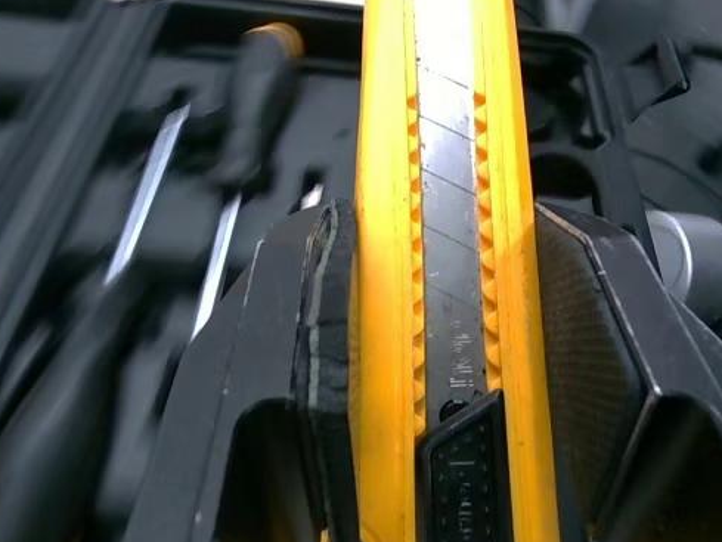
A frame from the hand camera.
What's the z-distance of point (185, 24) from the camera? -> 224 mm.
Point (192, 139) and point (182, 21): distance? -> Best guess: 54 mm.
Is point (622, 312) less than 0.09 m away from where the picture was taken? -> Yes.
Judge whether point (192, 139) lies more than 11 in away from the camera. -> No.
